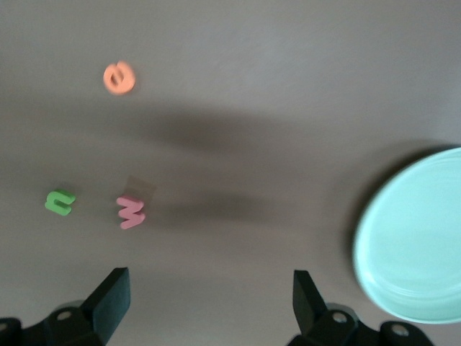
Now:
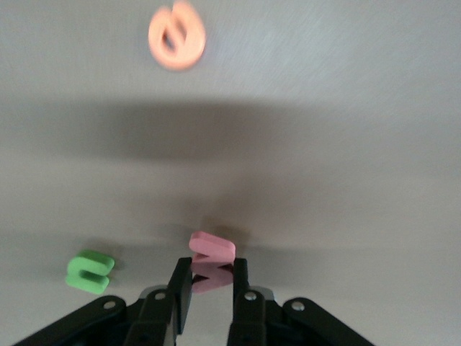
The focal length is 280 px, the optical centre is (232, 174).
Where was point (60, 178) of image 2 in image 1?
[48, 145]
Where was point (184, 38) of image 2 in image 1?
[121, 80]
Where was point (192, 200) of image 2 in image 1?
[123, 166]
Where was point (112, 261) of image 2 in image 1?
[74, 197]
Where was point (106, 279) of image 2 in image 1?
[69, 207]
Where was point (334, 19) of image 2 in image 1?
[201, 78]
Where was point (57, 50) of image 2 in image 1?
[55, 75]
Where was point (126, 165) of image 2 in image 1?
[87, 142]
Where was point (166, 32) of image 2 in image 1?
[112, 75]
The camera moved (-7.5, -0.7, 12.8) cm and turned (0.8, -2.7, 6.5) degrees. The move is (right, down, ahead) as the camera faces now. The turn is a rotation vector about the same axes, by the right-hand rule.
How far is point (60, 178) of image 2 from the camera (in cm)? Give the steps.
Same point in image 1: (48, 145)
Lens distortion: small
Corrected for the turn = (48, 145) rotated by (-0.8, 2.7, -6.5) degrees = (65, 169)
Shift in y = 169 - 178 = -9 px, too small to triangulate
Depth ≈ 15.6 cm
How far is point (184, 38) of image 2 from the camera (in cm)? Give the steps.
Same point in image 1: (121, 80)
Lens distortion: small
Corrected for the turn = (121, 80) rotated by (-0.8, 2.7, -6.5) degrees = (127, 98)
Shift in y = 98 - 38 = 60 px
Pixels from centre = 98 - 174 = -76 px
Depth = (focal length * move down - pixels from centre * move ahead) / shift = (280 * (-0.7) - (-76) * 12.8) / 60 = (-196 - (-972.8)) / 60 = 776.8 / 60 = 12.9 cm
